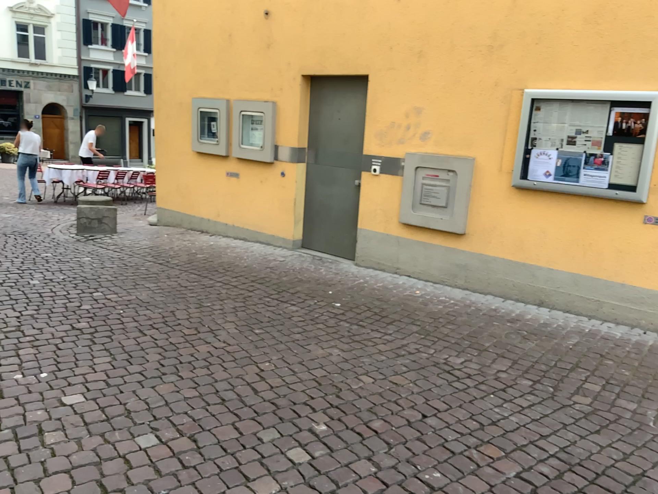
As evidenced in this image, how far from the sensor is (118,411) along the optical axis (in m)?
2.57

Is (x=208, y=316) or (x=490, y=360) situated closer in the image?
(x=490, y=360)

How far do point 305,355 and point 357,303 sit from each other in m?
1.22

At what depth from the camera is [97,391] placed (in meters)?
2.75

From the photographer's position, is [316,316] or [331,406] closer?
[331,406]

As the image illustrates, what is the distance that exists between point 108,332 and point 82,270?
170 centimetres

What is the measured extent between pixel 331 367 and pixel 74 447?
56.5 inches

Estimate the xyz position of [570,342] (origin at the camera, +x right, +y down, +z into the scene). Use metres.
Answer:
(1.72, 0.66, 3.82)

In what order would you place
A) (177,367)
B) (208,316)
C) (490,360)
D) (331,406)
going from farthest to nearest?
(208,316) > (490,360) > (177,367) > (331,406)

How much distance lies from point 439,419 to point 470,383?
1.65 feet

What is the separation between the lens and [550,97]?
4461mm

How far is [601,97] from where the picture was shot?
13.8ft

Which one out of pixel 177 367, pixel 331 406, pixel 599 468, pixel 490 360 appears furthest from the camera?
pixel 490 360

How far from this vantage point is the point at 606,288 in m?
4.45

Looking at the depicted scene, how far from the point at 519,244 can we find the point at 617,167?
103 cm

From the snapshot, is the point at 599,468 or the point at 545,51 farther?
the point at 545,51

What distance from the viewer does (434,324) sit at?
4090 mm

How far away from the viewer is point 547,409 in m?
2.89

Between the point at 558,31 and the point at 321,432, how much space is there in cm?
376

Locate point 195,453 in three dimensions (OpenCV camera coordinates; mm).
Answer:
(-537, 860, 2295)

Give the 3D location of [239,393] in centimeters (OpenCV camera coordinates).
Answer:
(-43, 75, 282)

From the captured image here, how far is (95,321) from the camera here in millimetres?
3691

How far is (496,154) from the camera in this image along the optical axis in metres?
4.99
